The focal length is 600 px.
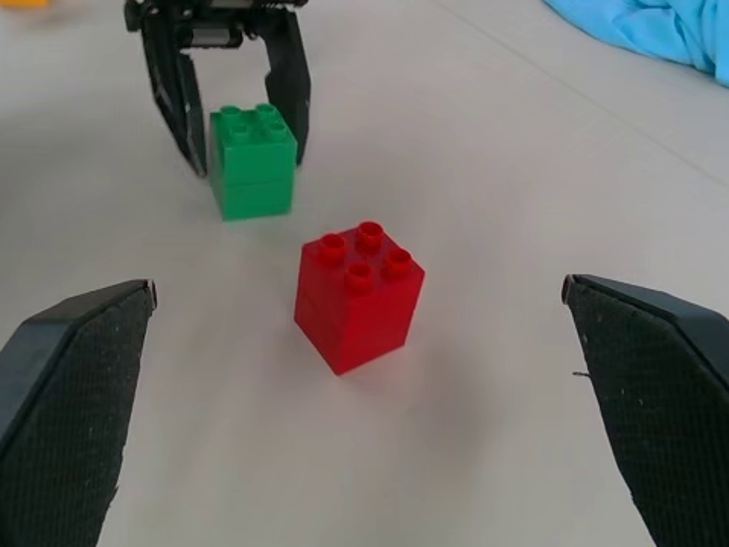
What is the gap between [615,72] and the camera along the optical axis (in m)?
0.478

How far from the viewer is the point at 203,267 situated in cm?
24.5

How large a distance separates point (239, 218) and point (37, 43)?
220mm

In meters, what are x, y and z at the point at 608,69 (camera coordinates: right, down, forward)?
(0.194, -0.164, 0.482)

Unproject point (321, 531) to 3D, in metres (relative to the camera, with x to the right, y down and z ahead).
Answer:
(-0.012, 0.073, 0.175)

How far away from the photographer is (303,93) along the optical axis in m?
0.284

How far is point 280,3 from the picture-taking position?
0.909 feet

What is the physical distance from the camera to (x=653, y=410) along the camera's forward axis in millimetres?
80

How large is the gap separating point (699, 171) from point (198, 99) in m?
0.299

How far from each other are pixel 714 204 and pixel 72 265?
1.091 feet

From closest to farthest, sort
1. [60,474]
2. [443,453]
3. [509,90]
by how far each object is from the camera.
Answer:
[60,474]
[443,453]
[509,90]

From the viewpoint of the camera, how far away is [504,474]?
19.7 cm

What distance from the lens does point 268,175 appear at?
256 mm

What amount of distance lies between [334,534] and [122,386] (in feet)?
0.357

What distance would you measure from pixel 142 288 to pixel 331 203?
197 millimetres

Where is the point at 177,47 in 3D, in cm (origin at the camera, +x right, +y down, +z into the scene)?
(-8.2, -9.9, 25.5)

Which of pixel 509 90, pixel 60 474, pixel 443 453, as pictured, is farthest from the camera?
pixel 509 90

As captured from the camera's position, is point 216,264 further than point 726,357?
Yes

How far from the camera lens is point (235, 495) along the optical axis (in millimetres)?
177

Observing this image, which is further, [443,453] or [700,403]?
[443,453]

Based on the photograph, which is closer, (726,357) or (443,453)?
(726,357)

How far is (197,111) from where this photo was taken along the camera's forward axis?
255 mm

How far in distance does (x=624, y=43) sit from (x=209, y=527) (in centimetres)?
52.3
